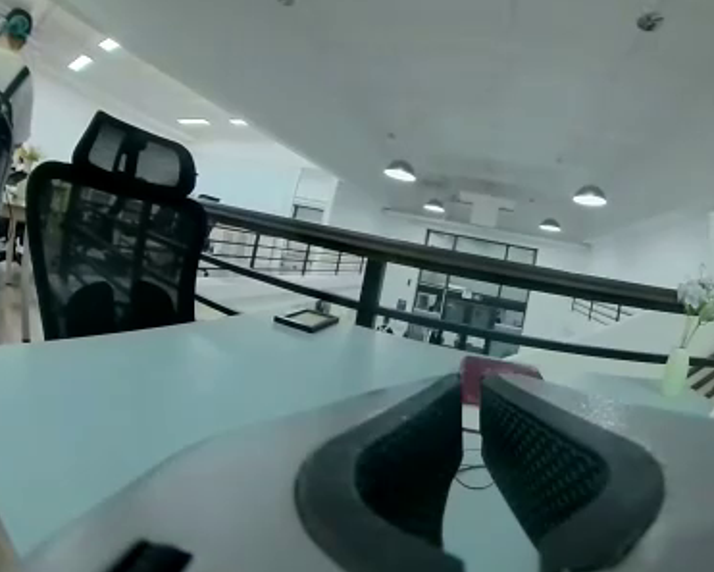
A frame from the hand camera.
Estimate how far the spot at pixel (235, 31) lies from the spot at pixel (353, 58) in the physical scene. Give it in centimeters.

156 centimeters.

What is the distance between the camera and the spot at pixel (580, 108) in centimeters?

260 centimeters.

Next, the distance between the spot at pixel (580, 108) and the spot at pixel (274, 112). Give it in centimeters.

420 centimeters.

